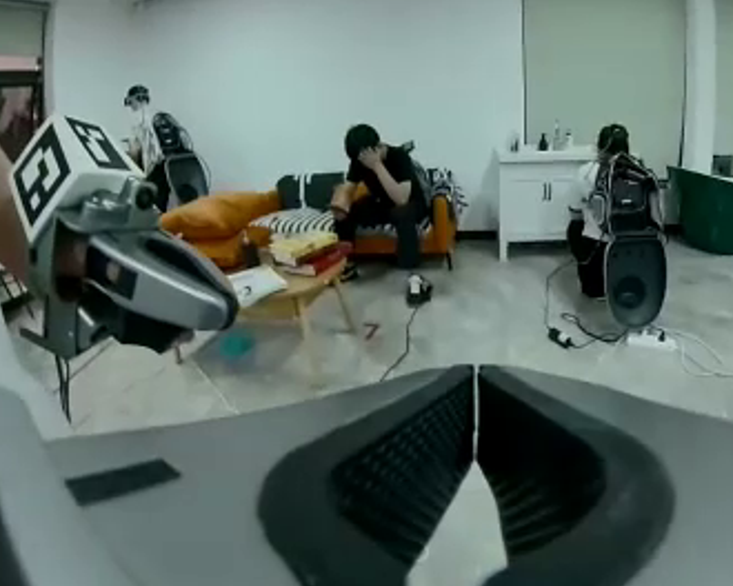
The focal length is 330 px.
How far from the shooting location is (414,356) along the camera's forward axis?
1.580 m

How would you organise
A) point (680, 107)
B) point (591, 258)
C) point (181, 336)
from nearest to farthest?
point (181, 336) → point (591, 258) → point (680, 107)

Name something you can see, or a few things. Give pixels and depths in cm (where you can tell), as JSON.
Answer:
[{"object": "orange sofa", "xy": [216, 214], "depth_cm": 146.2}, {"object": "seated person", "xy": [376, 192]}]

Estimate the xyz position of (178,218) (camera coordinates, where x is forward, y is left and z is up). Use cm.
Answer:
(150.4, 85.4, 29.0)

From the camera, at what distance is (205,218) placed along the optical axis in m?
1.463

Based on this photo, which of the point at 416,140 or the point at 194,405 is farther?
the point at 416,140

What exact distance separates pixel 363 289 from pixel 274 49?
86.44 inches

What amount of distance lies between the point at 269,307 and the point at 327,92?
2035 mm

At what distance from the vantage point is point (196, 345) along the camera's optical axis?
6.283 feet

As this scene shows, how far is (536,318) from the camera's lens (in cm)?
160.5

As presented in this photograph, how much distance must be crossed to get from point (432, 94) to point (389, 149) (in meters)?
0.819

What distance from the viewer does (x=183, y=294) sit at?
22.6cm

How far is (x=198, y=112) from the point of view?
297.2 cm

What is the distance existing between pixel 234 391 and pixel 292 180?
2.009m

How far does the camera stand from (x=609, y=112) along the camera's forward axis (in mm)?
1948

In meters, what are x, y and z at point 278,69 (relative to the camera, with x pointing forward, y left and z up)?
(2.578, 0.875, 1.834)

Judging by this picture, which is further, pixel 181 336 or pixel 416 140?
pixel 416 140

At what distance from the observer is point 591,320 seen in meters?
1.467
